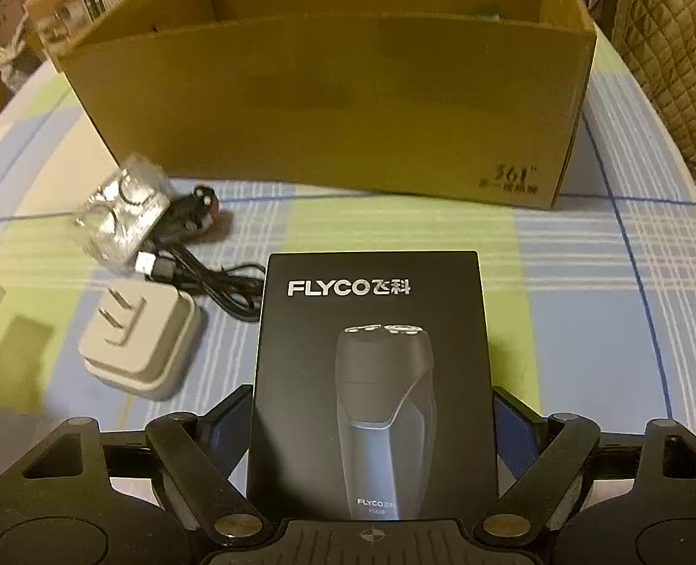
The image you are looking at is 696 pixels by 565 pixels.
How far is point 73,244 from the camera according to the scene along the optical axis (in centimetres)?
31.6

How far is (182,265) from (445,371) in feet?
0.623

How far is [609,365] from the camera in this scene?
211 mm

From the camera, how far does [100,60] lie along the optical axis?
0.240 meters

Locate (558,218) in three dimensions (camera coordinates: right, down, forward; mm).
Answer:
(135, -42, 270)

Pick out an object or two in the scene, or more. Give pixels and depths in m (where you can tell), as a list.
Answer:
- black cable (214, 278)
- open cardboard box (336, 106): 0.243 m
- black FLYCO shaver box (373, 369): 0.128 m

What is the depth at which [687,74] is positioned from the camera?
511 millimetres

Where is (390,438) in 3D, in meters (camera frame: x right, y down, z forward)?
(0.011, 0.042, 0.118)

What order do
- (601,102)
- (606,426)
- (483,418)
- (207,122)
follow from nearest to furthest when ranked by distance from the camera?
1. (483,418)
2. (606,426)
3. (207,122)
4. (601,102)

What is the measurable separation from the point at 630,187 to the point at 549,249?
9.5 cm

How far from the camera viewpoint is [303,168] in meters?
0.296

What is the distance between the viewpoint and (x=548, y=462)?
0.072 metres

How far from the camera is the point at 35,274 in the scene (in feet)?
1.000

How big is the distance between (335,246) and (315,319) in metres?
0.145

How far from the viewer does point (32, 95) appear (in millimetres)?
496

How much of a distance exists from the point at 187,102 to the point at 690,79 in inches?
28.21

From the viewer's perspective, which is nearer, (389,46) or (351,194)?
(389,46)

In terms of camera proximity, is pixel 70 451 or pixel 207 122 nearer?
pixel 70 451
